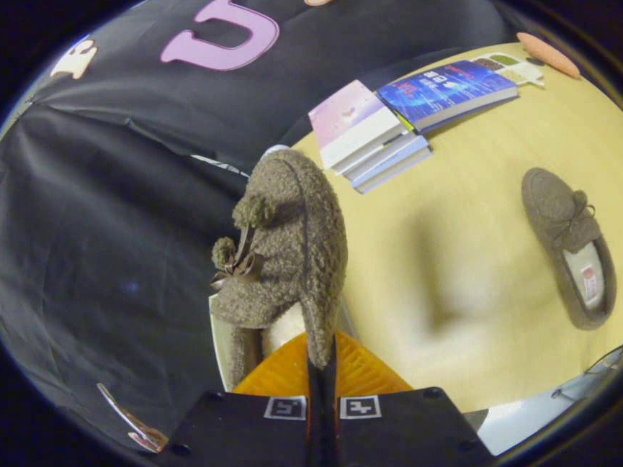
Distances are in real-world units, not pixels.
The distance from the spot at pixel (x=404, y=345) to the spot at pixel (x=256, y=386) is 292mm.
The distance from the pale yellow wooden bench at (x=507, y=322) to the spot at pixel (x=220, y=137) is 936mm.
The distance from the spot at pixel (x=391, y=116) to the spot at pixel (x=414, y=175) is 122mm.
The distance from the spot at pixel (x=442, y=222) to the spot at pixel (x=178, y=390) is 809mm.
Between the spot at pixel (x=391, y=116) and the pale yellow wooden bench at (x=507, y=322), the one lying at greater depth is the spot at pixel (x=391, y=116).
